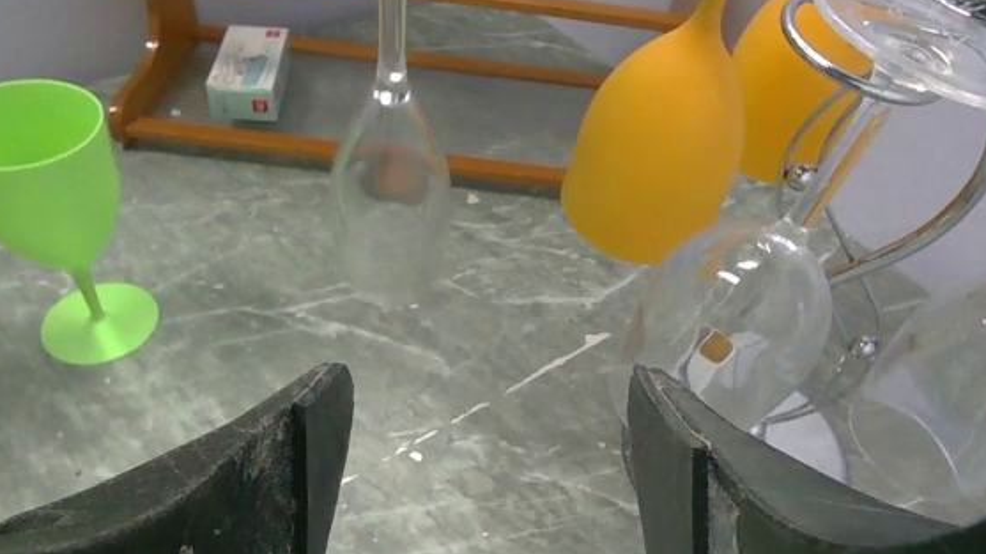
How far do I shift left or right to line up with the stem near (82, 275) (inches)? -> Measured sideways from the fingers, the position of the stem near (82, 275) is 10.7 inches left.
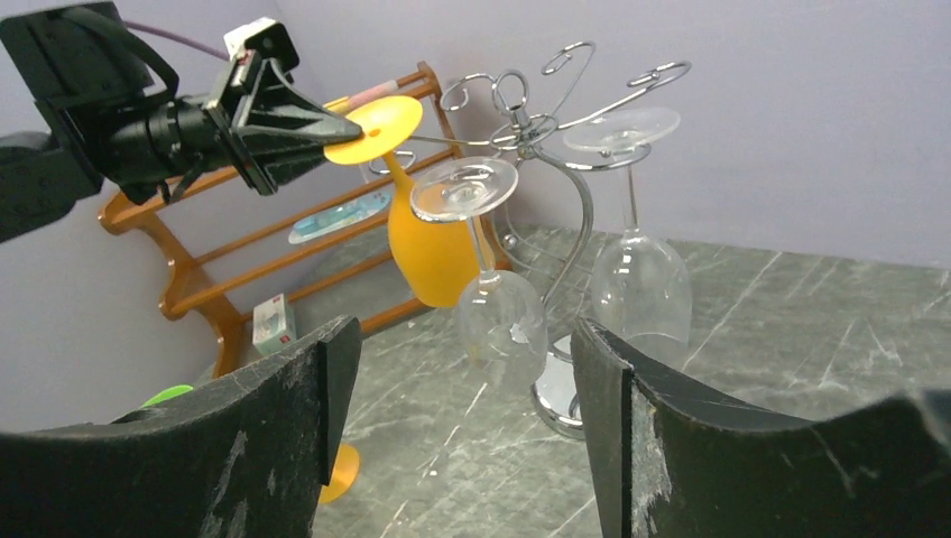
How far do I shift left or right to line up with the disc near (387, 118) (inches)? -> Measured sideways from the fingers, the position of the disc near (387, 118) is 2.5 inches left.
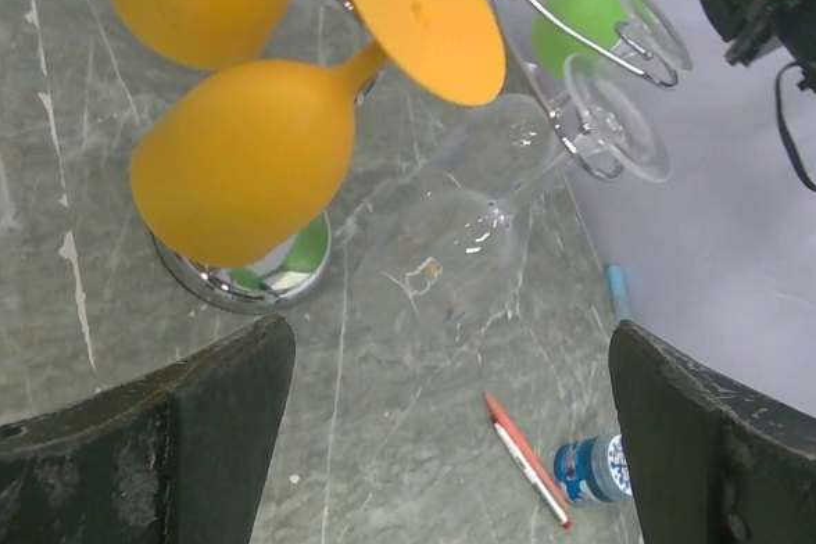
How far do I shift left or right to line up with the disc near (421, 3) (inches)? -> Measured sideways from the fingers, the position of the disc near (421, 3) is 0.5 inches left.
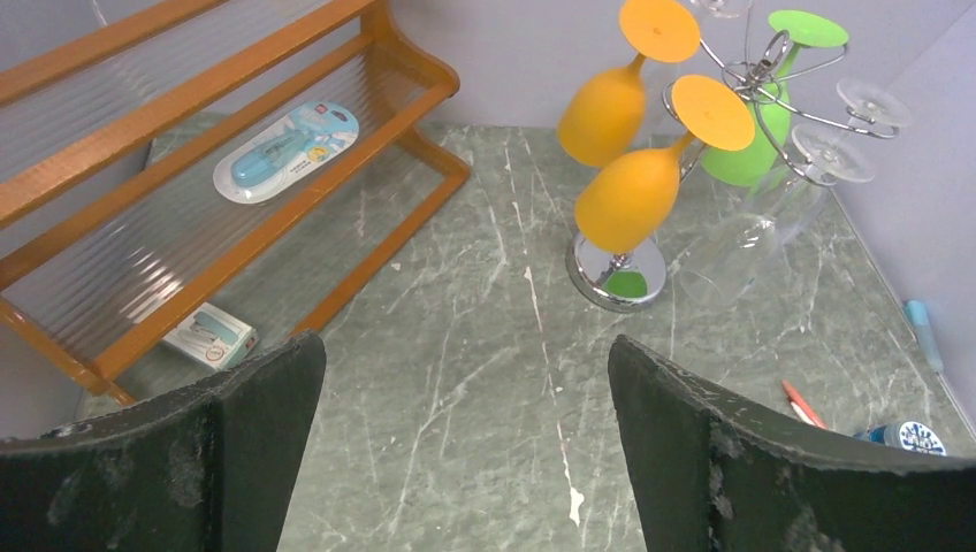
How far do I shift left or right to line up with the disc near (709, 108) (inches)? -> Measured sideways from the fingers, the position of the disc near (709, 108) is 7.0 inches right.
